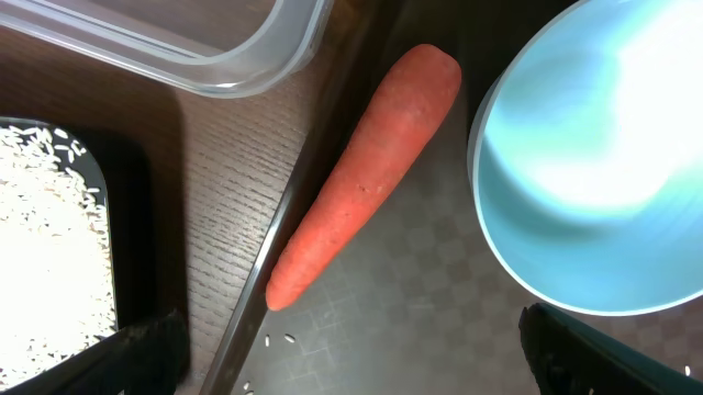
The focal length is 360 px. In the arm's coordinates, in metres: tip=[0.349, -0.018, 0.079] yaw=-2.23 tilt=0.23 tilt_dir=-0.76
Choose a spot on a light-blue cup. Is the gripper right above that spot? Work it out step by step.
Light-blue cup: at (587, 140)
Spot straight below the gripper: (348, 241)
Error right in the image ≈ 0.113 m
Error up in the image ≈ 0.044 m
Image right, in the arm's axes = (cos(yaw), sin(yaw)) = (cos(-2.23), sin(-2.23)) = (-0.612, -0.790)
Image up, in the arm's axes = (-sin(yaw), cos(yaw)) = (0.790, -0.612)
Move = error right × image right + error up × image up = 0.113 × (-0.612, -0.790) + 0.044 × (0.790, -0.612) = (-0.034, -0.116) m
Goal = tip + move = (0.349, -0.018) + (-0.034, -0.116) = (0.315, -0.134) m
Length of the move = √((-0.034)² + (-0.116)²) = 0.121 m
Lined up (within 0.02 m)? 0.121 ≥ 0.02, so no
